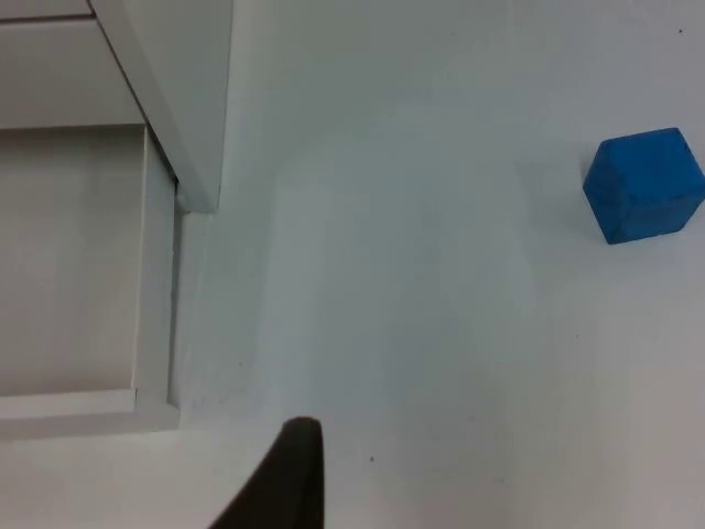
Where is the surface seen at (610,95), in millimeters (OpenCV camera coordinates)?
(192, -139, 501)

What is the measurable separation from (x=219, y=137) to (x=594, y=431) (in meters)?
0.32

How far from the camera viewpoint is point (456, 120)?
0.50 metres

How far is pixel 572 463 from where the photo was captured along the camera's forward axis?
0.39 meters

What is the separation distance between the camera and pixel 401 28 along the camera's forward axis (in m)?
0.54

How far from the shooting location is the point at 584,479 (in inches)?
14.96

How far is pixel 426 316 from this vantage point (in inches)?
16.90

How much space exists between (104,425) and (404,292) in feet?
0.65

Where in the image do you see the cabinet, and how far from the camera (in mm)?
(176, 88), 390 mm

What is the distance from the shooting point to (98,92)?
0.36 metres

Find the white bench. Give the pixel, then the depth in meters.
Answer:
(441,330), 0.425 meters

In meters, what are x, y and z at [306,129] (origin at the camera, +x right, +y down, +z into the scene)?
(-0.033, -0.115, 0.503)

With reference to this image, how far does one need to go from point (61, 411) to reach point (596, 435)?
0.957 feet

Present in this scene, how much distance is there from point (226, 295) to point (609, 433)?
0.25 m

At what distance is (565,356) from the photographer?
0.41m

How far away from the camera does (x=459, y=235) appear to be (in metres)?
0.46

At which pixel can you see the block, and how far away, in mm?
(644, 185), 403 mm

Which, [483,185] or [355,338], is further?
[483,185]

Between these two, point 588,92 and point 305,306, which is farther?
point 588,92
